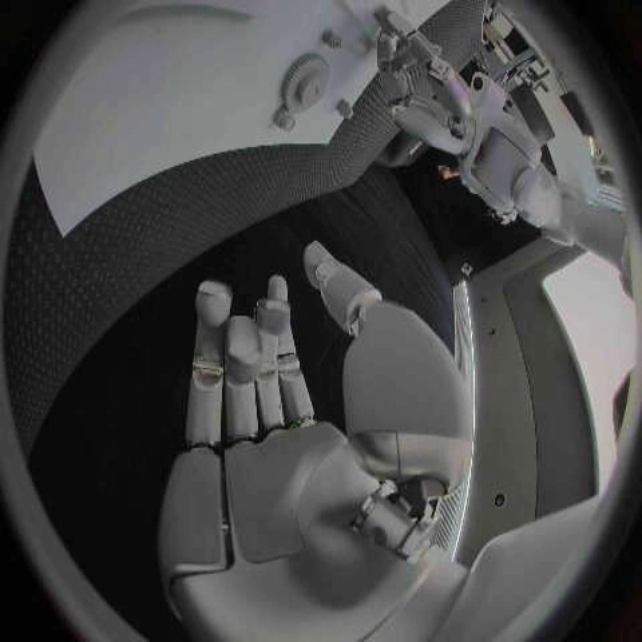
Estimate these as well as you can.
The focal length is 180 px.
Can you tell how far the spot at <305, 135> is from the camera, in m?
about 0.226 m
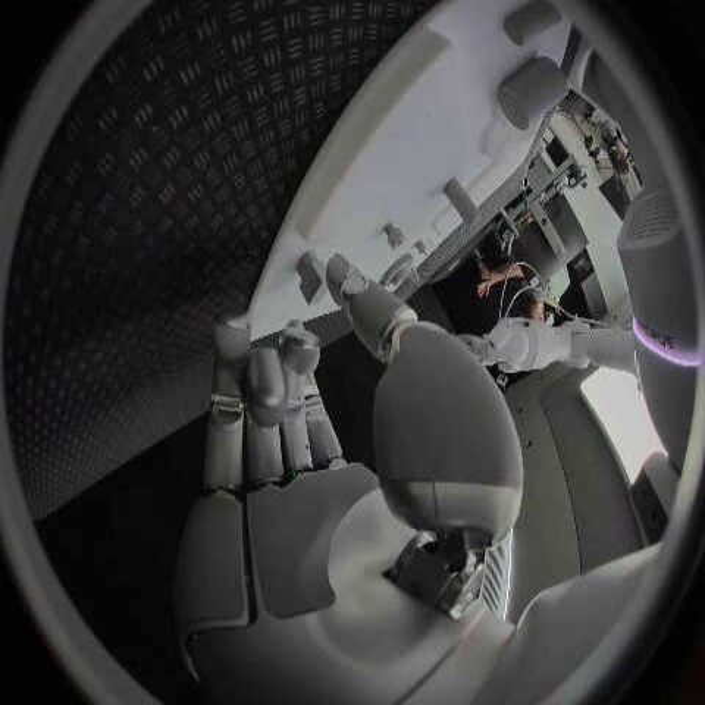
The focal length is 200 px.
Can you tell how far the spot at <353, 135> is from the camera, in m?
about 0.065 m
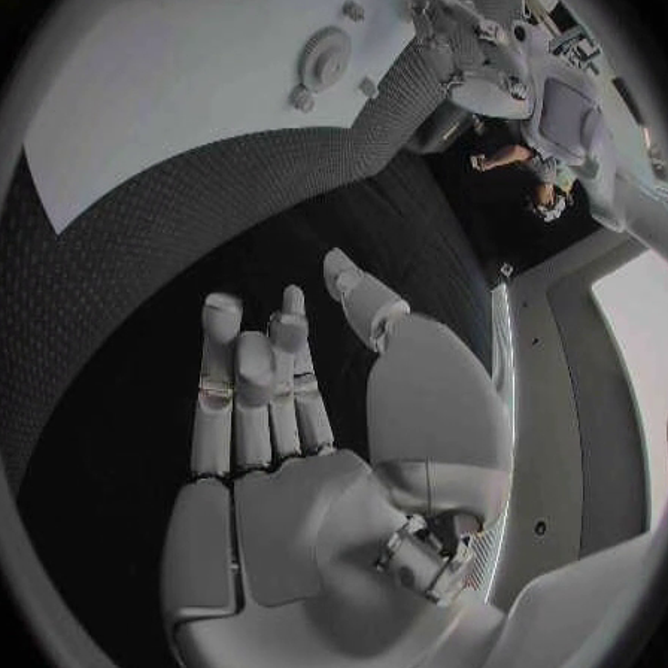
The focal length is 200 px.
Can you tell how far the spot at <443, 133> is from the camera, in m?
about 1.020 m
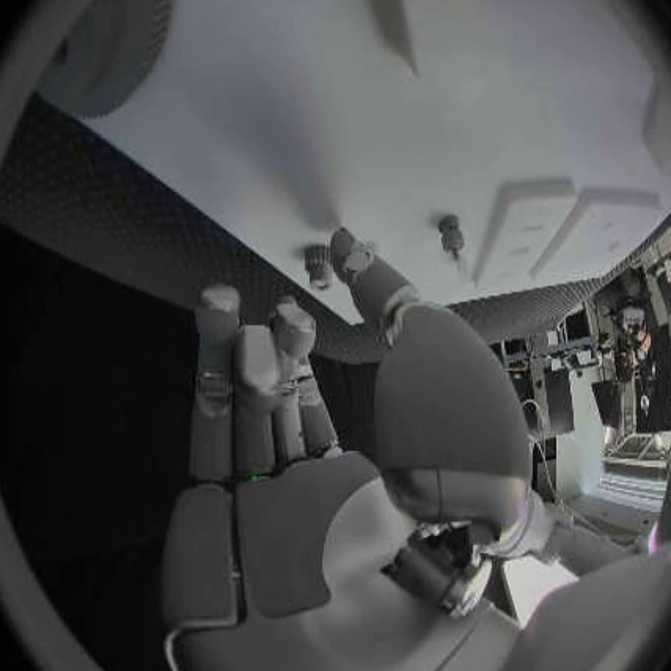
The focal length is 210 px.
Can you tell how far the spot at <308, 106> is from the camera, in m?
about 0.060 m
